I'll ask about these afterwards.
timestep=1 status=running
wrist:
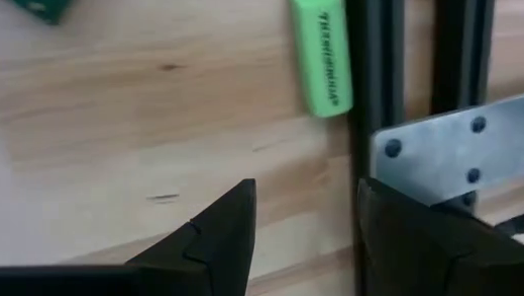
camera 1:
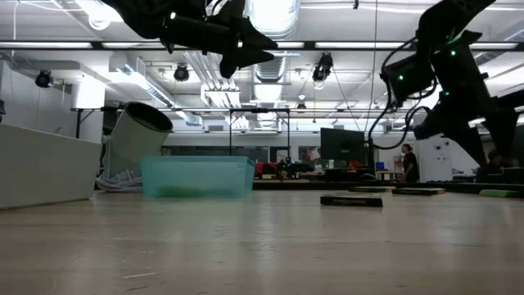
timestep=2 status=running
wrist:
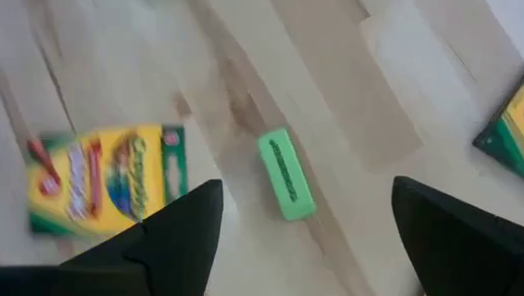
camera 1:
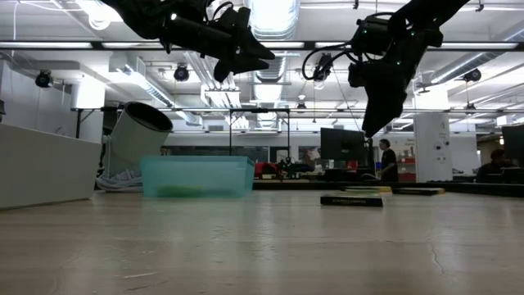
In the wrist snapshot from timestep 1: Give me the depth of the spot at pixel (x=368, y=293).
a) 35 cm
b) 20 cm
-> b
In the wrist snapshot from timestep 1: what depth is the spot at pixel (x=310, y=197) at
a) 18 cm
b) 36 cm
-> a
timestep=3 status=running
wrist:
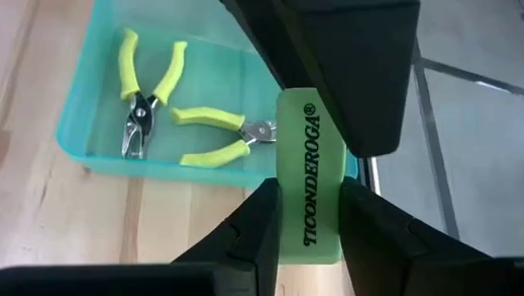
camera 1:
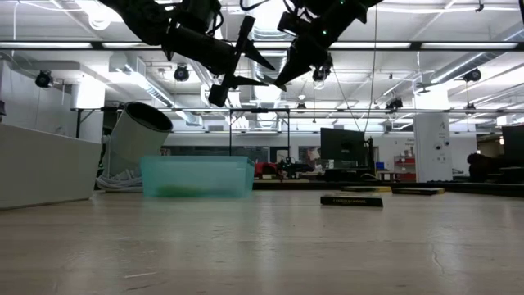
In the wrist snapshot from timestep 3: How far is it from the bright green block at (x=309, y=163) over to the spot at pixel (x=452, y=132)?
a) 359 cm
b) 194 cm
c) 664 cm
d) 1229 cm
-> b
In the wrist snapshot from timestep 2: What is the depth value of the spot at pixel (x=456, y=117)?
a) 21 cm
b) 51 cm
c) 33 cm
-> a
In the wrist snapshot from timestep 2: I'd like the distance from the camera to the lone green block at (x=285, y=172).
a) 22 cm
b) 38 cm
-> a
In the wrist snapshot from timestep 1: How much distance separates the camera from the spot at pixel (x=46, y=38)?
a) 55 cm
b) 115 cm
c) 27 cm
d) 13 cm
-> d
